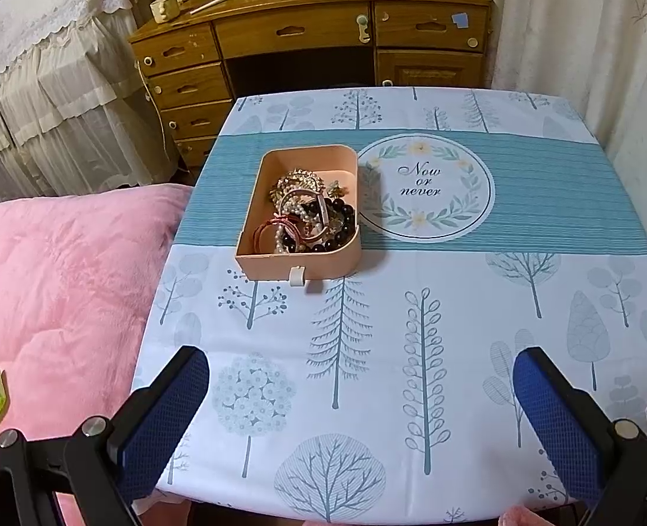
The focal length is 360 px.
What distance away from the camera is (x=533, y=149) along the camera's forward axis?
1.550 ft

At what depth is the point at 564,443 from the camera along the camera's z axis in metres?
0.068

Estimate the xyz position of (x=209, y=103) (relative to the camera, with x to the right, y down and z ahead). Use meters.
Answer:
(-0.426, -0.569, 1.180)

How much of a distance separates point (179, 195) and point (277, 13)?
61.6cm

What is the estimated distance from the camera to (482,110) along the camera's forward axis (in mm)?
537

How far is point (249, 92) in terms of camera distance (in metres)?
1.177

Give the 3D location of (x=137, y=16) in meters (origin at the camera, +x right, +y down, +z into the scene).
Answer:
(-0.748, -0.931, 1.021)

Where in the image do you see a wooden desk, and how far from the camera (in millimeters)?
(312,31), 914 millimeters

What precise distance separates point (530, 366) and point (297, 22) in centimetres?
109.9

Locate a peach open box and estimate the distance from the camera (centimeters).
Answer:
(264, 257), 37.8 centimeters

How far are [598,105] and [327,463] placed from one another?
676 mm

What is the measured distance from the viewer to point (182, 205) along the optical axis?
0.743 meters

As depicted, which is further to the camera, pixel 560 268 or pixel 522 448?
pixel 560 268

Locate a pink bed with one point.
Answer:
(36, 290)

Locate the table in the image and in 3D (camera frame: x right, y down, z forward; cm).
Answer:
(477, 320), at (15.8, 6.1, 34.8)

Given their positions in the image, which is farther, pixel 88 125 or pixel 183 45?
pixel 88 125

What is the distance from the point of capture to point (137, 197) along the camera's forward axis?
730 millimetres

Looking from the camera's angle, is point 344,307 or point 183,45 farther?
point 183,45

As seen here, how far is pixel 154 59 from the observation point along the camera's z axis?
1017 mm

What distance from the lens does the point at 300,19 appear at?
0.887 m

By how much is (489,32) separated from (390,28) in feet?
0.966
